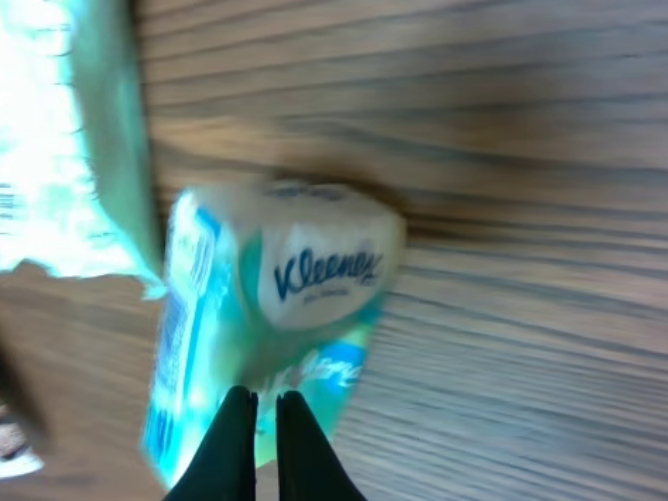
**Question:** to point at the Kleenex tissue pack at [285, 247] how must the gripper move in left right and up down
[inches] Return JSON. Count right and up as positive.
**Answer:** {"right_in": 0.1, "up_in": 1.3}

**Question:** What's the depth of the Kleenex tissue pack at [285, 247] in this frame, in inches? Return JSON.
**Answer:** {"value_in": 3.6}

